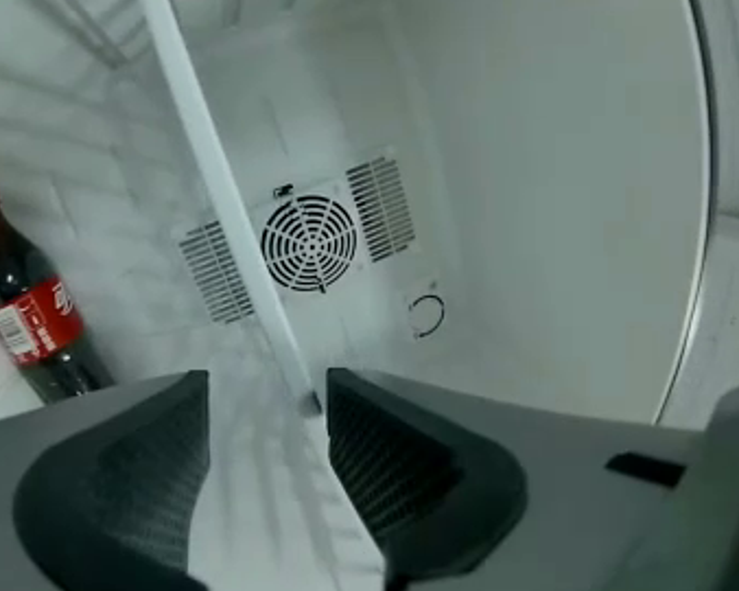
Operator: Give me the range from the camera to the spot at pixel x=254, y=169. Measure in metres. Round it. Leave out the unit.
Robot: 0.22
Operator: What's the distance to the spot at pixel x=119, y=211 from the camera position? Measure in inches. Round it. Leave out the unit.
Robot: 7
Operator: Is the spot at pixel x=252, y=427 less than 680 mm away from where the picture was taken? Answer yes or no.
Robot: Yes.
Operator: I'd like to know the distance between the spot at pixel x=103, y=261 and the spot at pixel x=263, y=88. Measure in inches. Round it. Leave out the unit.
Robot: 7
